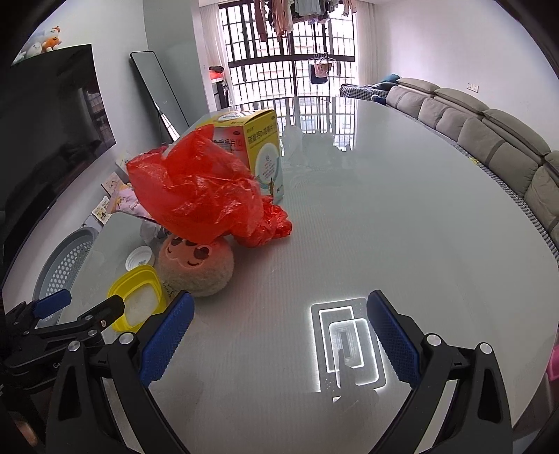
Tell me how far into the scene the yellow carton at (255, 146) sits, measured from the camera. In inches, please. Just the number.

7.6

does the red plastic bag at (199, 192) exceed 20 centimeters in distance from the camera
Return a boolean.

false

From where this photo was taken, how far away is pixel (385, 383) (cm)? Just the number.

11.9

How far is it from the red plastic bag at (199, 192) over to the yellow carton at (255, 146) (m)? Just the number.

0.105

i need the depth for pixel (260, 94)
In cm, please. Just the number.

318.0

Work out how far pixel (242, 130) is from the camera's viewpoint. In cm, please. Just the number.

17.0

